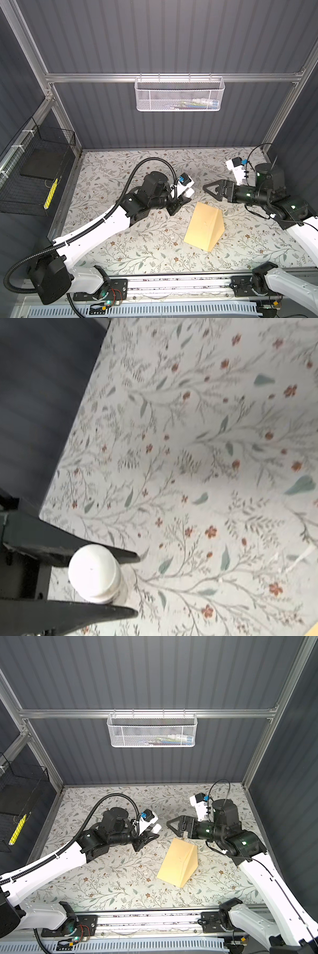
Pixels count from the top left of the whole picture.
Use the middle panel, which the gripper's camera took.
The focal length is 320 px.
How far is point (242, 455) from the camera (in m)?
0.438
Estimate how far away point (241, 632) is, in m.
0.369
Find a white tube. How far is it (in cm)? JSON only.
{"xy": [93, 573], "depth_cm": 15.2}
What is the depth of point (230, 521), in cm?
42.0
